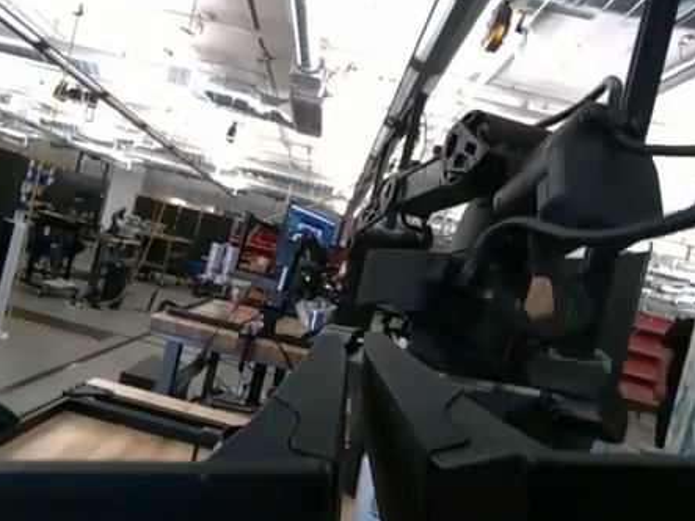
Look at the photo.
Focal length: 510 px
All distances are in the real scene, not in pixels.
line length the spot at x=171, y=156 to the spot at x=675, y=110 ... 4.33 metres
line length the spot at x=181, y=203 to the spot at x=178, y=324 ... 3.88 metres
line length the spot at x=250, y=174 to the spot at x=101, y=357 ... 2.50 metres
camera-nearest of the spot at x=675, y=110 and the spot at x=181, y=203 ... the spot at x=675, y=110
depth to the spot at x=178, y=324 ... 1.59 metres
